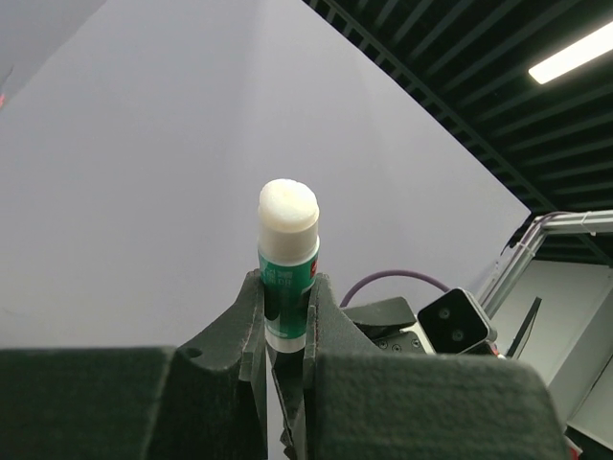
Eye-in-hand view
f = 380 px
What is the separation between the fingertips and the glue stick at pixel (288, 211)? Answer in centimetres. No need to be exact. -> Around 5 centimetres
